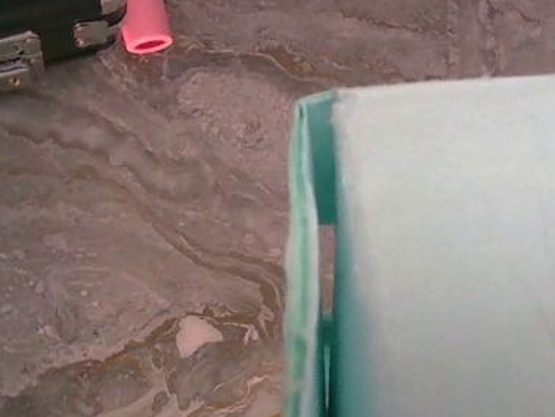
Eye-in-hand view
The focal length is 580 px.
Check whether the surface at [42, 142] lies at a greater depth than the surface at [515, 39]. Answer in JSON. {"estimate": false}
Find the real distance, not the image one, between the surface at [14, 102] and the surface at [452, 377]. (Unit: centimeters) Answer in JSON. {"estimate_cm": 26.1}
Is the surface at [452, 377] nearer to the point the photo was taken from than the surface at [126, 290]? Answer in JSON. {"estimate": true}
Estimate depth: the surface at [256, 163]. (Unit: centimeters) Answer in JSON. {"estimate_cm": 30.4}
